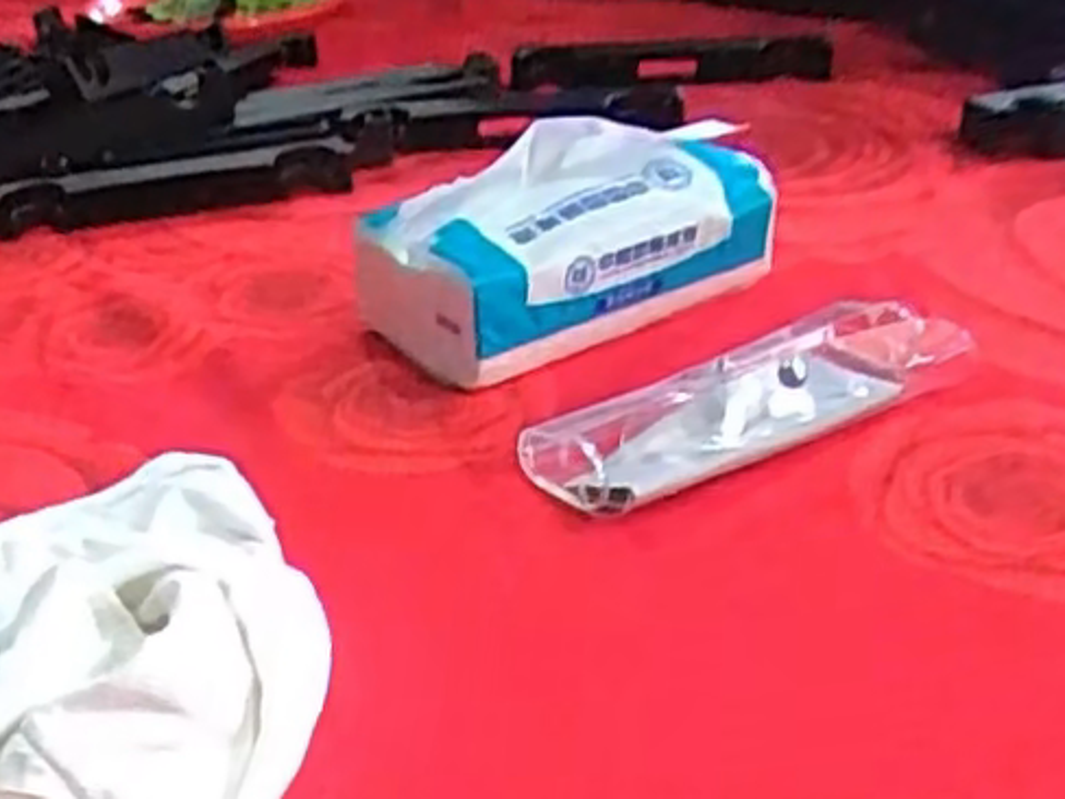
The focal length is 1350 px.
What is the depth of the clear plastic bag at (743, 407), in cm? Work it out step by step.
Opposite edges: (536, 487), (946, 321)
Physical span: about 15.7 cm
Span in the image = sqrt((946 - 536)^2 + (487 - 321)^2) = 442 px
Depth = focal length * physical span / span in the image = 1350 * 15.7 / 442 = 48.0 cm
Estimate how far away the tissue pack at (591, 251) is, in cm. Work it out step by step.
Opposite edges: (364, 322), (764, 162)
Physical span: about 18.1 cm
Span in the image = sqrt((764 - 364)^2 + (322 - 162)^2) = 431 px
Depth = focal length * physical span / span in the image = 1350 * 18.1 / 431 = 56.7 cm
